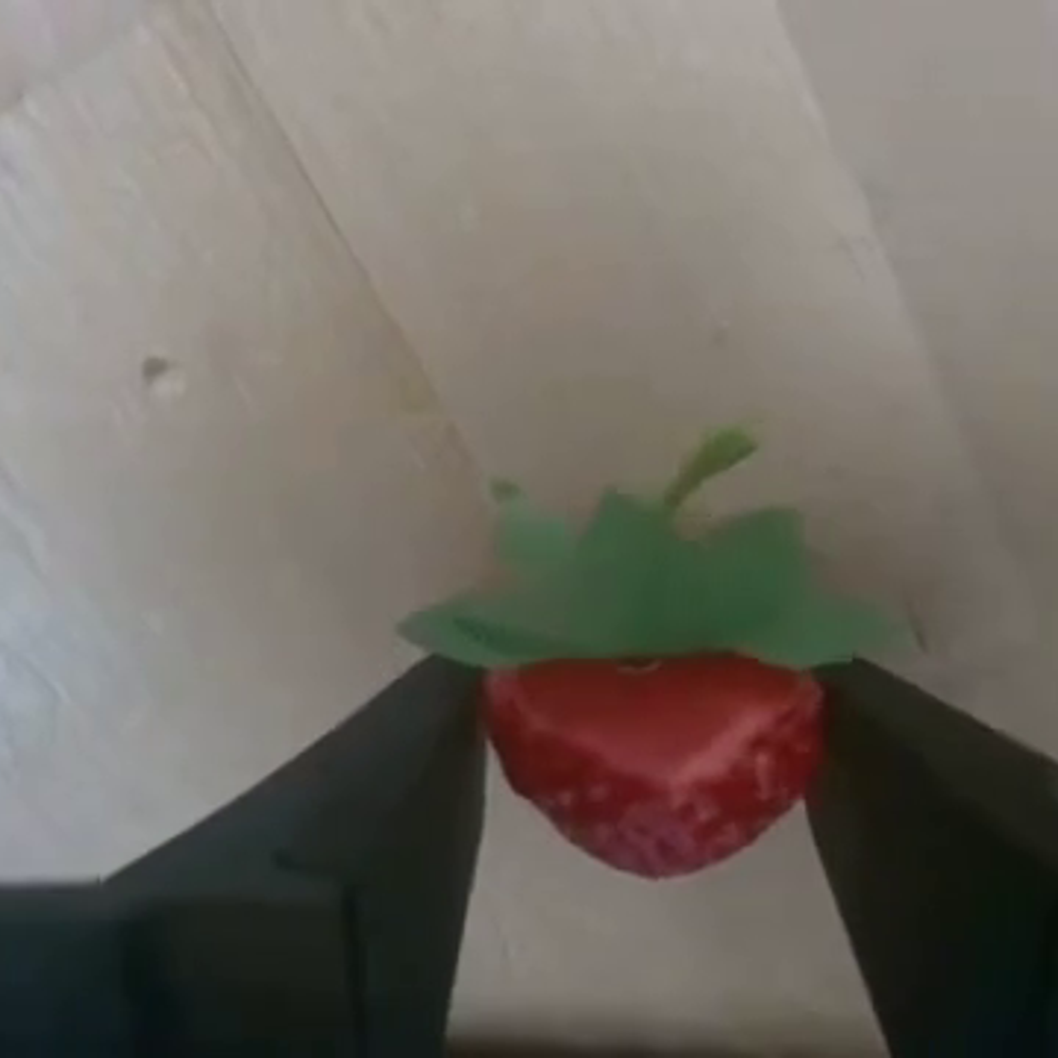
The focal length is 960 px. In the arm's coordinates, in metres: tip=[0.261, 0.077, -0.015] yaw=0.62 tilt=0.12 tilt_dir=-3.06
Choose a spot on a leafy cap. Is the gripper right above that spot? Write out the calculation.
Leafy cap: pixel (645, 574)
Going straight down, the gripper lands at: (659, 683)
Offset right in the picture ≈ -0.002 m
Offset up in the picture ≈ 0.015 m
Picture right, in the arm's axes = (cos(yaw), sin(yaw)) = (cos(0.62), sin(0.62)) = (0.814, 0.581)
Picture up, in the arm's axes = (-sin(yaw), cos(yaw)) = (-0.581, 0.814)
Move = offset right * picture right + offset up * picture up = -0.002 * (0.814, 0.581) + 0.015 * (-0.581, 0.814) = (-0.010, 0.011) m
Target = tip + move = (0.261, 0.077) + (-0.010, 0.011) = (0.251, 0.088) m
Distance to move = sqrt((-0.010)^2 + 0.011^2) = 0.015 m
Lined up (within 0.02 m)? 0.015 < 0.02, so yes
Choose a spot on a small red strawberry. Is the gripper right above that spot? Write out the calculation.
Small red strawberry: pixel (656, 762)
Going straight down, the gripper lands at: (659, 683)
Offset right in the picture ≈ 0.000 m
Offset up in the picture ≈ 0.006 m, after correcting for the viewing angle (in raw pixels, the point is below the landing spot)
Picture right, in the arm's axes = (cos(yaw), sin(yaw)) = (cos(0.62), sin(0.62)) = (0.814, 0.581)
Picture up, in the arm's axes = (-sin(yaw), cos(yaw)) = (-0.581, 0.814)
Move = offset right * picture right + offset up * picture up = 0.000 * (0.814, 0.581) + 0.006 * (-0.581, 0.814) = (-0.003, 0.005) m
Target = tip + move = (0.261, 0.077) + (-0.003, 0.005) = (0.258, 0.082) m
Distance to move = sqrt((-0.003)^2 + 0.005^2) = 0.006 m
Lined up (within 0.02 m)? 0.006 < 0.02, so yes
